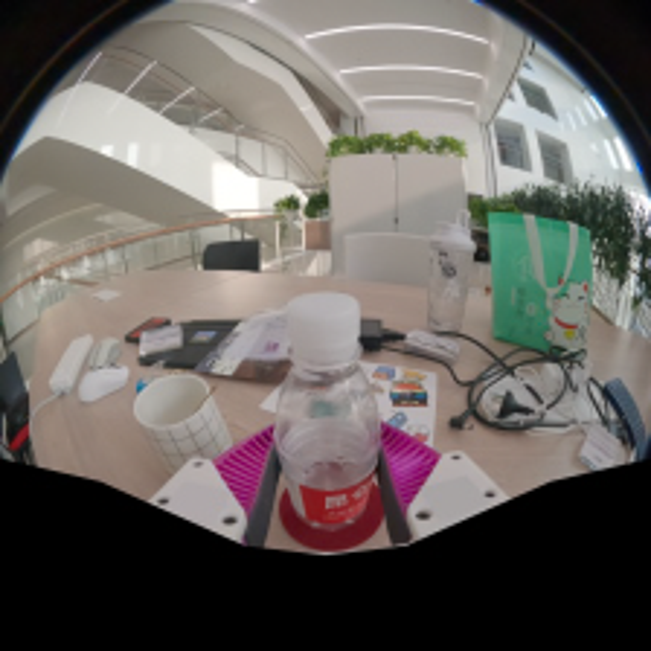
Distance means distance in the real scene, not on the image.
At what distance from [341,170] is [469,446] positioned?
9.812 ft

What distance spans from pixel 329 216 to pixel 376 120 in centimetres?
460.3

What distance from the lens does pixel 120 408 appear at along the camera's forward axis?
0.851 ft

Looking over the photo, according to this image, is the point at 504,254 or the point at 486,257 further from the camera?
the point at 486,257

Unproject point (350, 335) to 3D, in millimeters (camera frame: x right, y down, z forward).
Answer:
(8, 4, 92)

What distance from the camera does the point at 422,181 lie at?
2.271 metres

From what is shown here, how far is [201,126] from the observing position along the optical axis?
10.005 ft

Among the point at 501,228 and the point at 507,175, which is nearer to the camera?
the point at 501,228

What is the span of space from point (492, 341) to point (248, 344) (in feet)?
1.517

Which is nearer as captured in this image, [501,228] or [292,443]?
[292,443]

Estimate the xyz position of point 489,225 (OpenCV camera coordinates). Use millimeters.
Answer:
(313, -190, 386)

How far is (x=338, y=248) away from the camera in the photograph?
9.589 feet

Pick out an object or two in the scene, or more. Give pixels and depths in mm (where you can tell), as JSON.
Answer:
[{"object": "white cup", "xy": [181, 417]}, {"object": "light wooden table", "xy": [408, 315], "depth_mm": 559}, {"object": "clear plastic water bottle", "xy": [326, 402]}, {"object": "green bin", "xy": [539, 277], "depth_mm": 321}]

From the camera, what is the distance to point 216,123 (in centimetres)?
327.9

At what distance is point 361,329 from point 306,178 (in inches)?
264.65

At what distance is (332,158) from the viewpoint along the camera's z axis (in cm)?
250.1

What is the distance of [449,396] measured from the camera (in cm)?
29.7

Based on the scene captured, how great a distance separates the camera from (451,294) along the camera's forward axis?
40.6 centimetres
